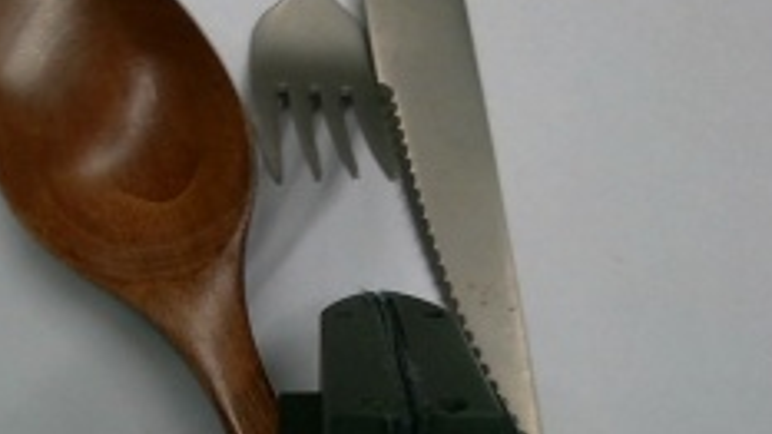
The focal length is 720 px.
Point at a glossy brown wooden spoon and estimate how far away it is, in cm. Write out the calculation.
Pixel: (114, 144)
Edge pixels: (53, 250), (247, 129)
Span in the image = √((247 - 53)² + (250 - 129)²) = 229 px
Actual span ≈ 3.7 cm
Depth = focal length · actual span / span in the image = 720 · 3.7 / 229 = 11.6 cm
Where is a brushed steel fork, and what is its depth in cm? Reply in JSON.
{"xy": [313, 61], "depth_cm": 13.9}
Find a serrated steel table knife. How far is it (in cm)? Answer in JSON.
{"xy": [455, 160], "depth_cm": 13.5}
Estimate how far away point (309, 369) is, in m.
0.107
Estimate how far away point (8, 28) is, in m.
0.097
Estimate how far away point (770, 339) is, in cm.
12.9
